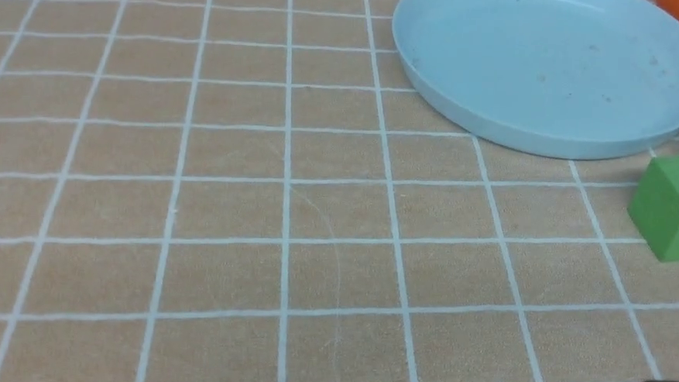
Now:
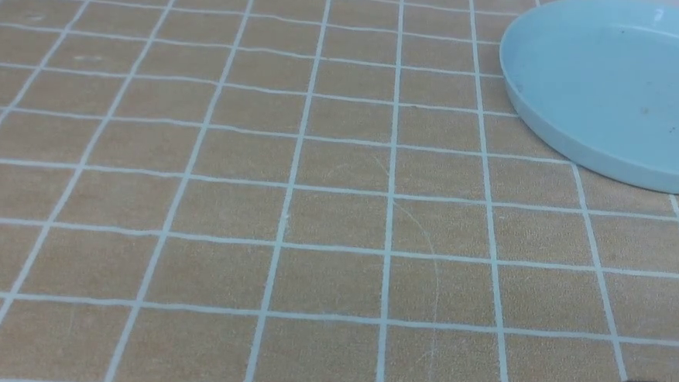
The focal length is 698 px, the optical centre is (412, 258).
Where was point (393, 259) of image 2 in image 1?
[292, 246]
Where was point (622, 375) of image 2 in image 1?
[528, 344]
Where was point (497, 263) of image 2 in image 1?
[400, 243]
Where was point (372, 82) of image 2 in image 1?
[262, 64]
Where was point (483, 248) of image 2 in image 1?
[385, 228]
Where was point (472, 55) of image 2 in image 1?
[367, 30]
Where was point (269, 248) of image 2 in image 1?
[157, 246]
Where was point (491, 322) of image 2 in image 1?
[396, 303]
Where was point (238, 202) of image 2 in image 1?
[121, 200]
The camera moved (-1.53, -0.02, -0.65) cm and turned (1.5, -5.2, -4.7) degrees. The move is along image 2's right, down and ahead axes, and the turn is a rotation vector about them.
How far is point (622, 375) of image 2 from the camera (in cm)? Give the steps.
In image 1: (528, 344)
Lens distortion: small
Without the rotation = (528, 344) rotated by (-1.5, 5.2, 4.7) degrees = (586, 377)
Parallax in x = 586 − 622 = -36 px
Pixels from centre = 586 − 412 = 174 px
Depth = (focal length × move right − pixels from centre × move ahead) ÷ parallax = (698 × (-1.53) − 174 × (-0.65)) ÷ (-36) = (-1067.94 − (-113.1)) ÷ (-36) = -954.84 ÷ (-36) = 26.5 cm
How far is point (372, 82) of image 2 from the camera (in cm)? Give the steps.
In image 1: (262, 64)
Lens distortion: small
Without the rotation = (262, 64) rotated by (-1.5, 5.2, 4.7) degrees = (343, 77)
Parallax in x = 343 − 372 = -29 px
Pixels from centre = 343 − 412 = -69 px
Depth = (focal length × move right − pixels from centre × move ahead) ÷ parallax = (698 × (-1.53) − (-69) × (-0.65)) ÷ (-29) = (-1067.94 − 44.85) ÷ (-29) = -1112.79 ÷ (-29) = 38.4 cm
